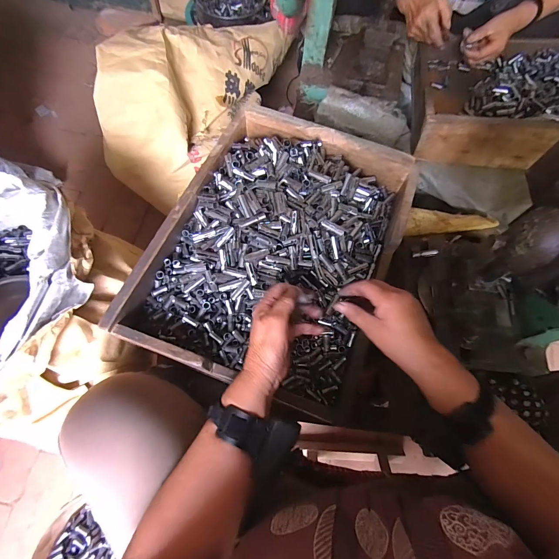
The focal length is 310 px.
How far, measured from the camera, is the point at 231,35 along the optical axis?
0.80 metres

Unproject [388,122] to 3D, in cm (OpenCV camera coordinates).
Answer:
(21.8, -31.4, 62.3)

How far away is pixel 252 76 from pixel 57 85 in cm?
87.1

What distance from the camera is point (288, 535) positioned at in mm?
295

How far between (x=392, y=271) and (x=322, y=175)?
198 mm

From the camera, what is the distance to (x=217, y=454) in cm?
32.9

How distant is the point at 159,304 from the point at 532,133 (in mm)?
702

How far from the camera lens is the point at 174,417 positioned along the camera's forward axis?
392mm

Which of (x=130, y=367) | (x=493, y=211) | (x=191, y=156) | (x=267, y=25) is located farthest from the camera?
(x=267, y=25)

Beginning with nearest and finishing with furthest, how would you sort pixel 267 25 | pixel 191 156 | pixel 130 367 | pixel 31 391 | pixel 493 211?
1. pixel 31 391
2. pixel 130 367
3. pixel 493 211
4. pixel 191 156
5. pixel 267 25

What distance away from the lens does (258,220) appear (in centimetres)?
48.5

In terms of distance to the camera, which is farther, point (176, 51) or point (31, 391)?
point (176, 51)

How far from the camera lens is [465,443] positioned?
342mm

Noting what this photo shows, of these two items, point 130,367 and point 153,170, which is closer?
point 130,367

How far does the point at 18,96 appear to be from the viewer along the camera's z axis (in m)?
1.10

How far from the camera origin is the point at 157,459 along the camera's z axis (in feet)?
1.19

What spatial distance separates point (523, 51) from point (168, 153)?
819 millimetres

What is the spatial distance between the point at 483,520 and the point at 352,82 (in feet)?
2.37

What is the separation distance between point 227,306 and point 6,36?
5.247 feet

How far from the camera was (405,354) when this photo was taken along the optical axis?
36.1 cm

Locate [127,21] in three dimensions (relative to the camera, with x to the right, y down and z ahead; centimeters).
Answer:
(-58.1, -98.4, 119.2)

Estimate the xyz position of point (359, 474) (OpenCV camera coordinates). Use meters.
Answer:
(0.132, 0.323, 0.516)
